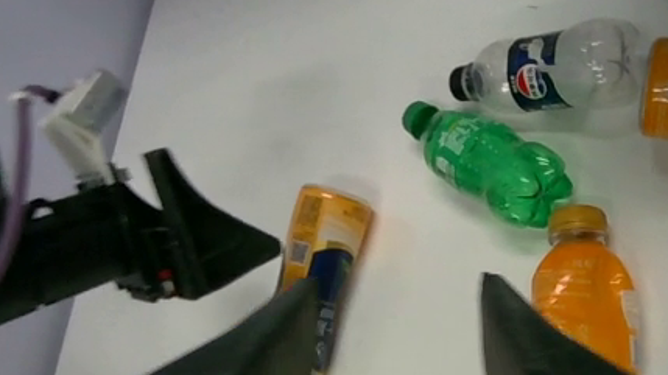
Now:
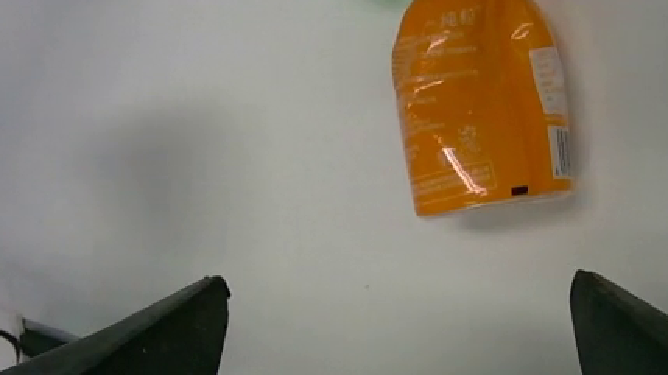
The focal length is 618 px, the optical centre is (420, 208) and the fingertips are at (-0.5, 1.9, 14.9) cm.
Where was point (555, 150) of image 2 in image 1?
[632, 350]
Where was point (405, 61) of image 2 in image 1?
[544, 282]
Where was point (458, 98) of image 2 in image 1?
[577, 308]
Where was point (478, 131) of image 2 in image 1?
[588, 329]
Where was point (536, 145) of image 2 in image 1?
[621, 345]
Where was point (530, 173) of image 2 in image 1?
[616, 360]
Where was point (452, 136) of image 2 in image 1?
[572, 329]
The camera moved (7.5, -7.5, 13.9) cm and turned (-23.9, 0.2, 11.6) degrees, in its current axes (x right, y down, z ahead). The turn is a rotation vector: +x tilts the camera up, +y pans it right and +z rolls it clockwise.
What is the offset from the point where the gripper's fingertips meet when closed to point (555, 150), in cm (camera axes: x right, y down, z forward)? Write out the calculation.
In image 1: (632, 350)
Lens distortion: small
Without the rotation = (632, 350) rotated by (23.9, -0.2, -11.6) degrees = (629, 44)
Disparity in y = 44 - 150 = -106 px
Pixels from centre = 44 - 208 = -164 px
Depth = (focal length * move down - pixels from centre * move ahead) / disparity = (618 * (-7.5) - (-164) * 13.9) / (-106) = (-4635 - (-2279.6)) / (-106) = -2355.4 / (-106) = 22.2 cm
Right of the camera = (x - centre x) * depth / focal length = (555 - 420) * 22.2 / 618 = 4.8 cm
Down from the camera = (y - centre y) * depth / focal length = (150 - 208) * 22.2 / 618 = -2.1 cm
Offset = (right, down, depth) - fingertips = (4.8, -2.1, 22.2) - (-0.5, 1.9, 14.9) = (5.3, -4.0, 7.3) cm
Between the fingers? no
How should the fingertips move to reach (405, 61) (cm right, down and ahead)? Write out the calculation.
In image 1: (544, 282)
Lens distortion: small
Without the rotation = (544, 282) rotated by (23.9, -0.2, -11.6) degrees = (533, -8)
Disparity in x = 533 - 405 = 128 px
Pixels from centre = 533 - 420 = 113 px
Depth = (focal length * move right - pixels from centre * move ahead) / disparity = (618 * 7.5 - 113 * 13.9) / 128 = (4635 - 1570.7) / 128 = 3064.3 / 128 = 23.9 cm
Right of the camera = (x - centre x) * depth / focal length = (405 - 420) * 23.9 / 618 = -0.6 cm
Down from the camera = (y - centre y) * depth / focal length = (61 - 208) * 23.9 / 618 = -5.7 cm
Offset = (right, down, depth) - fingertips = (-0.6, -5.7, 23.9) - (-0.5, 1.9, 14.9) = (-0.1, -7.6, 9.0) cm
Between the fingers? no
